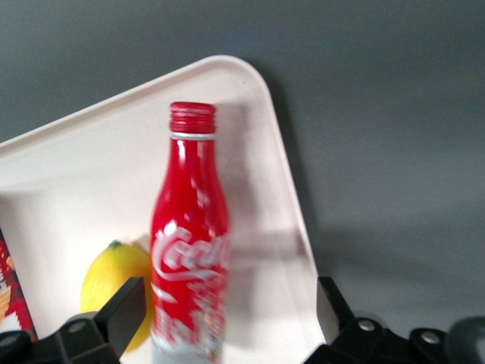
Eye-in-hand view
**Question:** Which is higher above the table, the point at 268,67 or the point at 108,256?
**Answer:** point at 108,256

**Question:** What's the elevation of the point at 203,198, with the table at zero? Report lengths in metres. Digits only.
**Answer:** 0.046

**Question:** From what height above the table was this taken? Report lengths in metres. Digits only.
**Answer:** 0.204

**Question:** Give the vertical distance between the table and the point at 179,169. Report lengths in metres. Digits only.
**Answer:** 0.049

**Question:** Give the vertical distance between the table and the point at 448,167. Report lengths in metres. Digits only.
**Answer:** 0.000

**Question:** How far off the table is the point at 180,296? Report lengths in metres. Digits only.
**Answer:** 0.056

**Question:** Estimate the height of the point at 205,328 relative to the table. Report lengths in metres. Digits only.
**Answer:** 0.046

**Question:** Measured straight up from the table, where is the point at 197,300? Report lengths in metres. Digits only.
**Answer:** 0.051

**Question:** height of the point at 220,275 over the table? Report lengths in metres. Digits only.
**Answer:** 0.037

